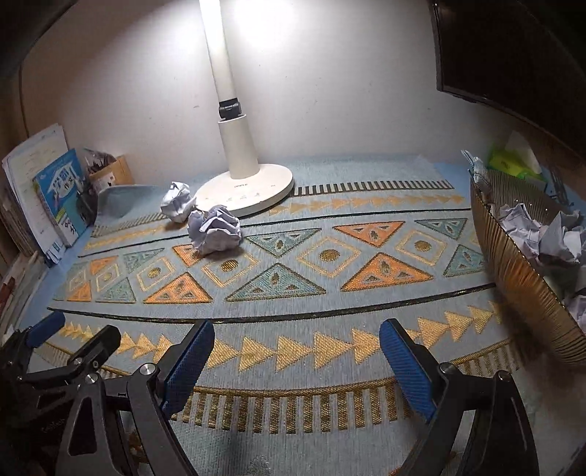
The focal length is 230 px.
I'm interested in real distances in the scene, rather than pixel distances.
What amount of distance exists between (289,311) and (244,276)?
0.059 m

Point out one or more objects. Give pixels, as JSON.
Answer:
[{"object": "basket", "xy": [520, 271]}]

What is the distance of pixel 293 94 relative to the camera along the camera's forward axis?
1.001 ft

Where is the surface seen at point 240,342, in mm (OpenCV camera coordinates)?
(-41, 62, 158)

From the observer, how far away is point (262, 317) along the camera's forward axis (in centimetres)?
17.2

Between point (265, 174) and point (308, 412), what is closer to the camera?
point (308, 412)

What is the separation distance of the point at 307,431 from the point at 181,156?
1.539ft

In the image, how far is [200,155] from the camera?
37.5 cm

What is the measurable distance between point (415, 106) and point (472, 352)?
404 millimetres

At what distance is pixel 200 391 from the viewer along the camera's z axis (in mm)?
130

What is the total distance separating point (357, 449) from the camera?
94 mm

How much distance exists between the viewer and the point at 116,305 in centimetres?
19.5

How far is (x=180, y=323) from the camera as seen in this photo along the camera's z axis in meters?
0.174

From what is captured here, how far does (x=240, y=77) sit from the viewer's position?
10.96 inches

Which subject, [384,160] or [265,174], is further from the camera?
[384,160]

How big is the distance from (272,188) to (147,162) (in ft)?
1.021

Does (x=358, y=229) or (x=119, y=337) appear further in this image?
(x=358, y=229)

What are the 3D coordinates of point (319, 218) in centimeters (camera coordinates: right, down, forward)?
(2.7, -4.8, 25.9)
